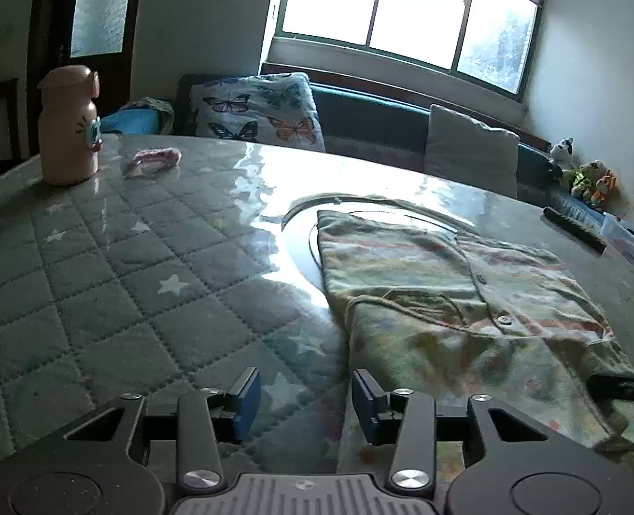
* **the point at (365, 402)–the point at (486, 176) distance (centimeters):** 203.3
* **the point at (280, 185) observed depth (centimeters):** 45.9
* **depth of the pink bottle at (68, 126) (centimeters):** 33.8
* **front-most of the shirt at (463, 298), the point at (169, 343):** point at (169, 343)
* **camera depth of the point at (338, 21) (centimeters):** 228.8
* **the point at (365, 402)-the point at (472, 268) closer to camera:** point at (365, 402)
